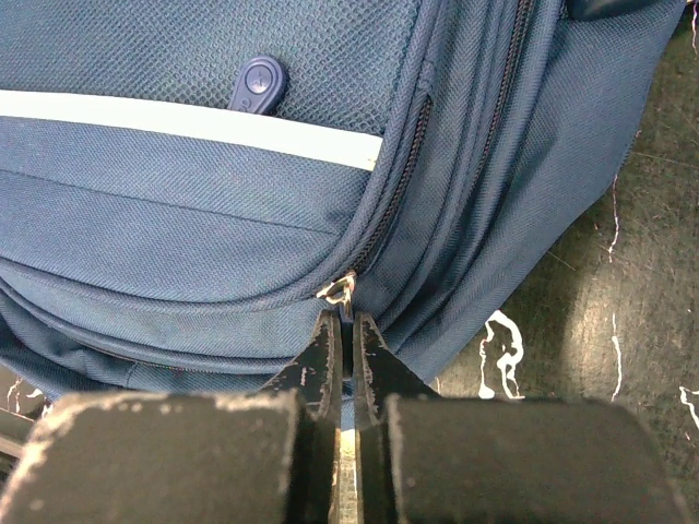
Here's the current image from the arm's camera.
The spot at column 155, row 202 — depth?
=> about 13.4cm
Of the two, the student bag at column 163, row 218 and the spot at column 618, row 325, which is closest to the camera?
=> the student bag at column 163, row 218
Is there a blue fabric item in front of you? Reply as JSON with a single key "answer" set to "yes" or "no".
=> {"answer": "yes"}
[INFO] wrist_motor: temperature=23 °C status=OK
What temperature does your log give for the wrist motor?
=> The log gives the wrist motor temperature as 23 °C.
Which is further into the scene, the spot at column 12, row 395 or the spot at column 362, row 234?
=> the spot at column 12, row 395
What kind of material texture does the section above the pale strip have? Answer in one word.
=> Mesh
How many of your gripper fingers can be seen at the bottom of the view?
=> Two fingers
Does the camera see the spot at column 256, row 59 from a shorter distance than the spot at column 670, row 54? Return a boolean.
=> true
